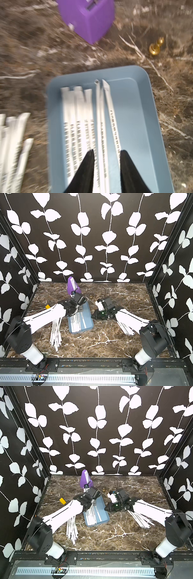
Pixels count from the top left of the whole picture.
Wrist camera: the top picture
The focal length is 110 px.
[INFO] depth at the purple metronome seen at x=88, y=18: 8 inches.
[INFO] TCP lateral offset to the purple metronome seen at x=88, y=18: Left 1 inch.
